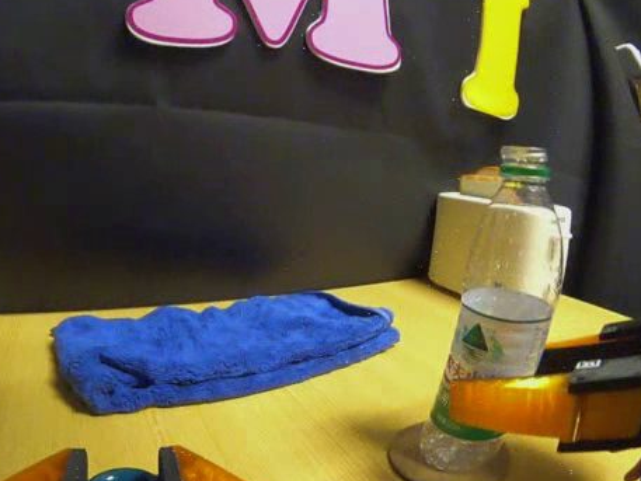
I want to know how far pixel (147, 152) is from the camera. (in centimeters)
Roughly 42.9 centimeters

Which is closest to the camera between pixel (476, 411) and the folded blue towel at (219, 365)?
Pixel (476, 411)

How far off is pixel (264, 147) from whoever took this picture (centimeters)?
Roughly 50.1 centimeters

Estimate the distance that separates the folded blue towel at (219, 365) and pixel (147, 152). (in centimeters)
Roughly 25.3 centimeters

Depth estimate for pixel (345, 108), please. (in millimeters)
Roughly 539 millimeters

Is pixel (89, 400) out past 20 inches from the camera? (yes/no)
No

